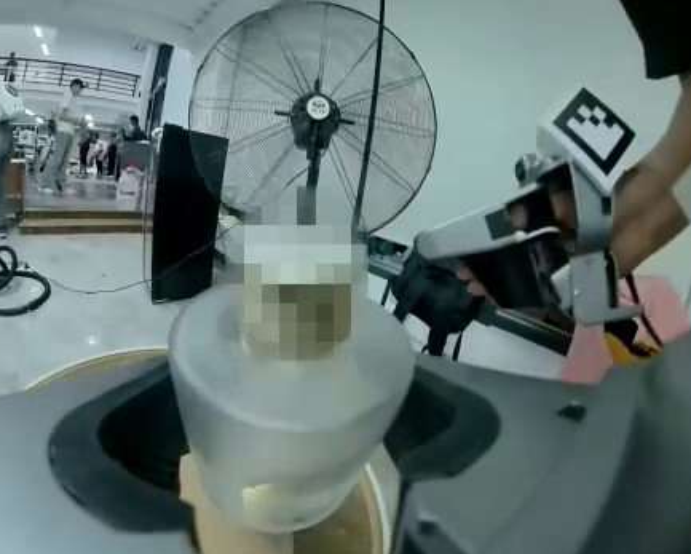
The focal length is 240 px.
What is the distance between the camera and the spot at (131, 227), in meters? 2.132 m
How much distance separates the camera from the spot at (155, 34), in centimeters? 154.7 cm
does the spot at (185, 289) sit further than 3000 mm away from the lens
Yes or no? No
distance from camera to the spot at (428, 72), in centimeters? 106.2 cm
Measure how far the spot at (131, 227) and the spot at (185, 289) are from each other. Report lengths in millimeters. 1807 mm
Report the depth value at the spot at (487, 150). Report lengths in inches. 41.2 in
